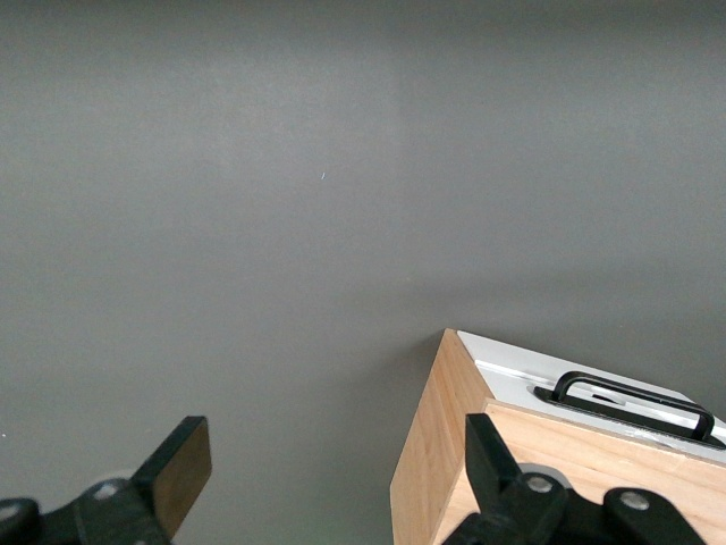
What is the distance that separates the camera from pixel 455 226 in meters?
0.561

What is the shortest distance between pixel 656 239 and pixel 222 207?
1.832 feet

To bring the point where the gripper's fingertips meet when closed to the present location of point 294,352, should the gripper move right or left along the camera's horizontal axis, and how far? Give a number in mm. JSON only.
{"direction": "left", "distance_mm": 87}

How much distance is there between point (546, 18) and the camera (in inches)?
20.17

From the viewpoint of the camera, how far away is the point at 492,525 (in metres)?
0.084

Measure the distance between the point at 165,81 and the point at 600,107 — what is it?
529 millimetres

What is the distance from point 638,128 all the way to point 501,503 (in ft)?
1.910

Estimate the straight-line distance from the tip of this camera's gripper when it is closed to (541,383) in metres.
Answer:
0.371

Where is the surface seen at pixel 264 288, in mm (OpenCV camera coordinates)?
(-133, 15, 577)

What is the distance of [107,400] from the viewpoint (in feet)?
2.000

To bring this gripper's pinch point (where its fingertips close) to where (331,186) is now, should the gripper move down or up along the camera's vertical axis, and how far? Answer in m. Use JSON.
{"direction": "up", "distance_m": 0.175}

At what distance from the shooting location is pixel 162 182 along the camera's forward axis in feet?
1.799

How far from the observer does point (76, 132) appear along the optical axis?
53.6 centimetres

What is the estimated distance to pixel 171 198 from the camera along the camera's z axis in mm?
552

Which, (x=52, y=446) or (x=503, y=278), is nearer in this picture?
(x=503, y=278)

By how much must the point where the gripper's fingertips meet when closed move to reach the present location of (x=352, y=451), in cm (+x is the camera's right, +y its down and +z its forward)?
(-1.0, 18.6, 46.3)

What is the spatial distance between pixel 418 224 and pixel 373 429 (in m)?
0.294

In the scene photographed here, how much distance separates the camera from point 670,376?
0.604 m

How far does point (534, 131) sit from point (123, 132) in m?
0.506

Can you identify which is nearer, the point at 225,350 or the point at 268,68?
the point at 268,68

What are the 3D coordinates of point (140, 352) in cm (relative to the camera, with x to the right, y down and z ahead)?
(-30.8, 10.2, 59.5)

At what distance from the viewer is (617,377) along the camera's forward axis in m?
0.587

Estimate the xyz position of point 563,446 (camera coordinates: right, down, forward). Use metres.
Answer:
(0.176, 0.152, 0.391)

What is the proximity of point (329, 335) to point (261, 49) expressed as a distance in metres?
0.363

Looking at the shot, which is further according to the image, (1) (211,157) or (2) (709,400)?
(2) (709,400)
